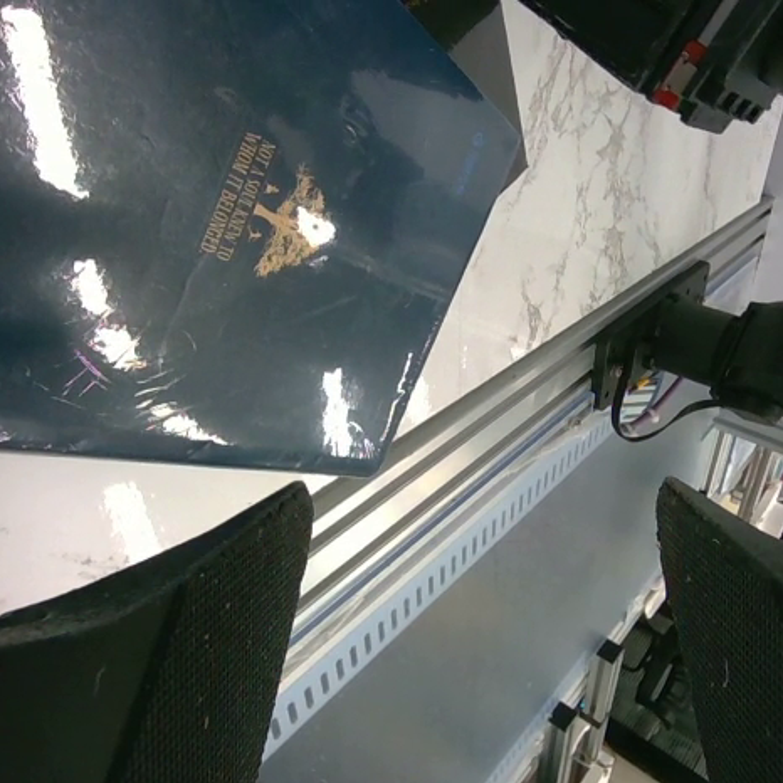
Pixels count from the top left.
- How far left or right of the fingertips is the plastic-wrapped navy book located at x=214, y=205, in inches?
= 3 to the left
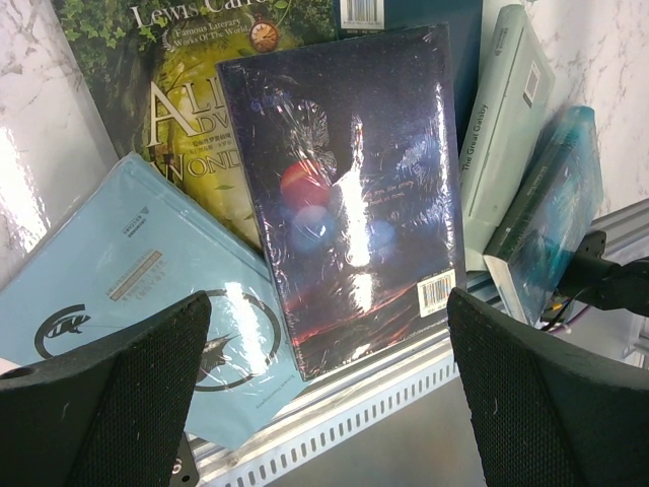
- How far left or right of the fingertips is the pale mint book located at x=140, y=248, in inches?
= 4 to the left
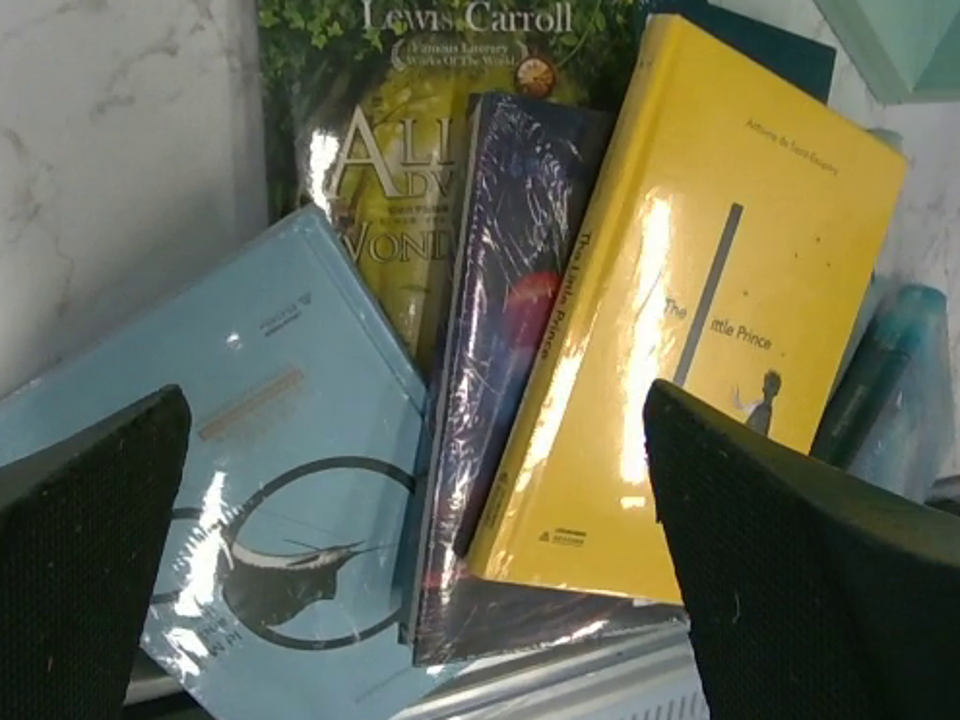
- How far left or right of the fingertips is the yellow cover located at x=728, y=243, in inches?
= 5 to the right
